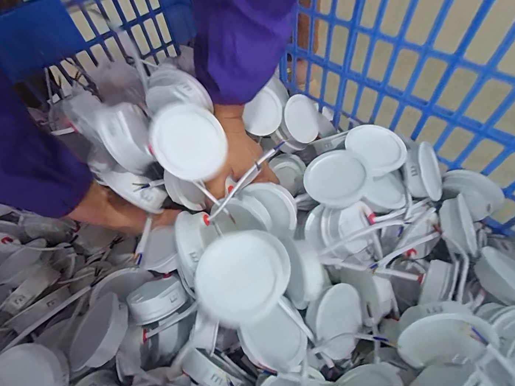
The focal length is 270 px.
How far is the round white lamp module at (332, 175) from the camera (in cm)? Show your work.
Edges: (303, 178), (368, 178)
Actual span: about 7.4 cm
Span in the image = 368 - 303 = 65 px
Distance = focal length * actual span / span in the image = 270 * 7.4 / 65 = 30.7 cm
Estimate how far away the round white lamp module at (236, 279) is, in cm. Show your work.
Edges: (237, 231), (237, 327)
Actual span: about 8.3 cm
Span in the image = 327 - 231 = 96 px
Distance = focal length * actual span / span in the image = 270 * 8.3 / 96 = 23.3 cm
